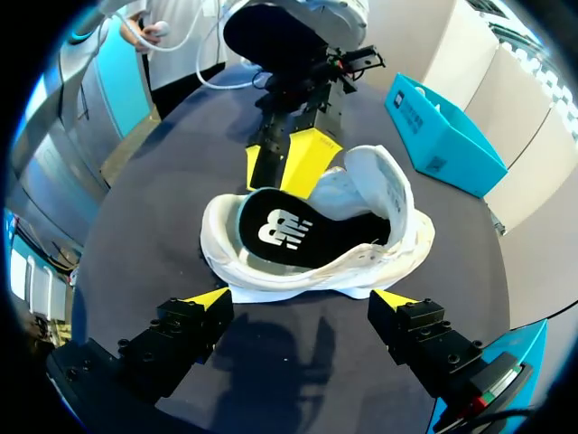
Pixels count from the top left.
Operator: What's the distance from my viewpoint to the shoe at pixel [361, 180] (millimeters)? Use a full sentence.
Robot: The z-distance from the camera to the shoe at pixel [361, 180] is 148 mm.
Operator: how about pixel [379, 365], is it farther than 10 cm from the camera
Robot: Yes.
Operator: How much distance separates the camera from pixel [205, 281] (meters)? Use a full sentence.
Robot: Pixel [205, 281] is at a depth of 0.202 m.
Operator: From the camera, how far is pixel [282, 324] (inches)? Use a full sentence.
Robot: Pixel [282, 324] appears at a camera distance of 7.6 in.
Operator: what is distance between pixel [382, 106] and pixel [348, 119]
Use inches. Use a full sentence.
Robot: A straight line from pixel [382, 106] to pixel [348, 119] would be 9.4 in long.
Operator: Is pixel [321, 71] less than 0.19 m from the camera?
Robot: Yes.
